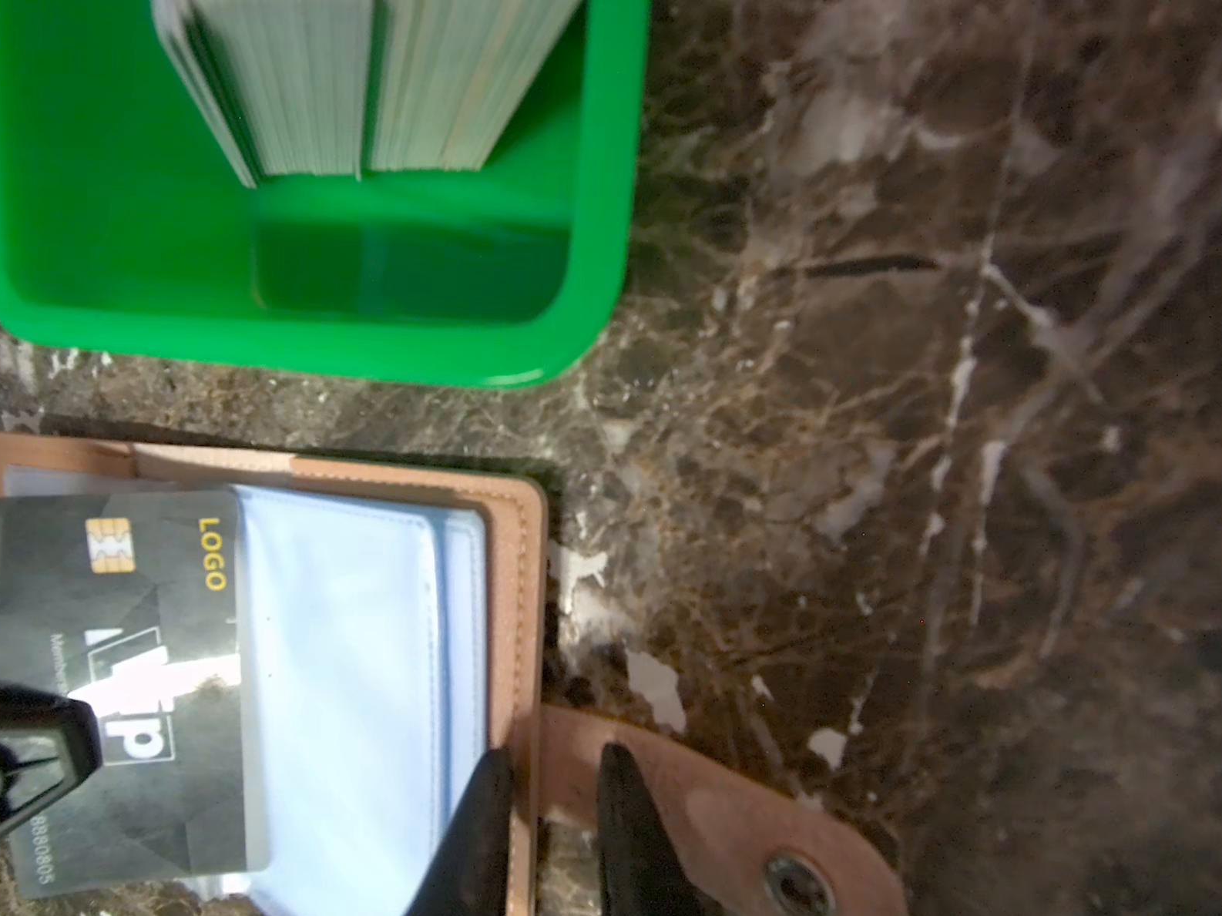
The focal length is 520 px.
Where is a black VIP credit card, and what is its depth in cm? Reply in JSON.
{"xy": [101, 579], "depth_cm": 11.2}
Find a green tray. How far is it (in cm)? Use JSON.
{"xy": [409, 277], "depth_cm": 9.8}
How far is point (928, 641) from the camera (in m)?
0.079
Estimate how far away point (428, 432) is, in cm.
10.2
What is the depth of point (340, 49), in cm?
6.0
